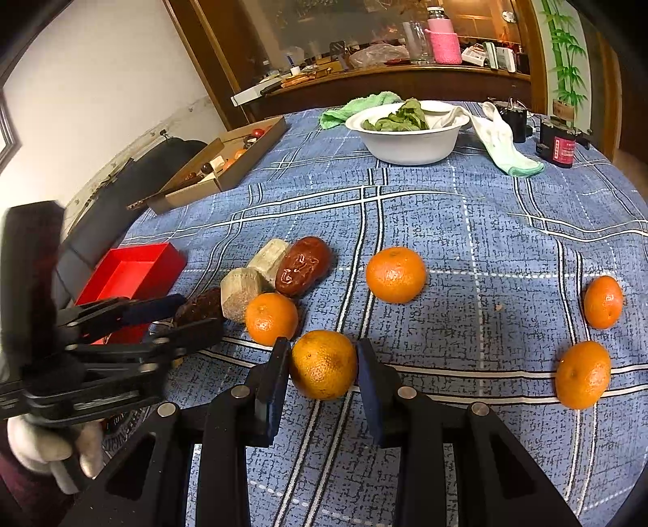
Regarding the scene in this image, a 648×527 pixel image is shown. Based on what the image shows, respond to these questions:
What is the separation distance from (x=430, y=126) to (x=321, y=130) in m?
0.25

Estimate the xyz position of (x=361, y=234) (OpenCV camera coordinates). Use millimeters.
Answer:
(35, -38, 203)

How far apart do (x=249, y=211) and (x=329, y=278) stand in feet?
0.50

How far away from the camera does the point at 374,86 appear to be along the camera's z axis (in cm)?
57.2

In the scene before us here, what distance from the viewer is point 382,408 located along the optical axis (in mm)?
71

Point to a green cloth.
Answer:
[357,106]

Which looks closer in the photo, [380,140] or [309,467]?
[309,467]

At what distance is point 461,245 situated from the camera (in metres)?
0.16

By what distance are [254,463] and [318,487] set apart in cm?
4.0

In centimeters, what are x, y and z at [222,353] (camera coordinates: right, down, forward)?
(-7.1, 5.4, 16.6)

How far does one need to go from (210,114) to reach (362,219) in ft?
5.44

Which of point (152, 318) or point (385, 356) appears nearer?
point (385, 356)

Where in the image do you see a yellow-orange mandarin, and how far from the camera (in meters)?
(322, 363), 0.101 meters

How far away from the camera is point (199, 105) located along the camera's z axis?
3.864ft

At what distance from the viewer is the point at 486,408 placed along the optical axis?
0.204 ft

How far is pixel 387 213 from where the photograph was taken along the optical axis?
0.20 metres

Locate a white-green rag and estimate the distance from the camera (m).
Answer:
[506,146], 0.198 m

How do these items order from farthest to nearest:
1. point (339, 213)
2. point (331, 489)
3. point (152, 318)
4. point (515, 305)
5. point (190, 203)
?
1. point (190, 203)
2. point (339, 213)
3. point (152, 318)
4. point (515, 305)
5. point (331, 489)

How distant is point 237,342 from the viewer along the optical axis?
17.0cm

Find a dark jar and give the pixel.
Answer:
(560, 146)

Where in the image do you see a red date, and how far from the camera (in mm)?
(303, 266), 168 mm

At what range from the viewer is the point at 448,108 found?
0.23 metres
